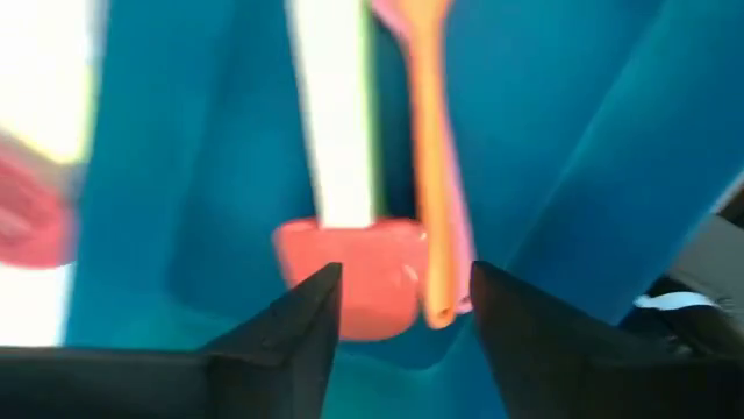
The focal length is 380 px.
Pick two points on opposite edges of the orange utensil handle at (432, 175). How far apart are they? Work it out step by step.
True size: about 13.0 cm
Edges: (424, 36), (442, 328)
Apparent size = sqrt((442 - 424)^2 + (328 - 36)^2) = 293 px
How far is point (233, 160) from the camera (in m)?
0.167
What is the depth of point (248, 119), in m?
0.161
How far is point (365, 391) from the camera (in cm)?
20.4
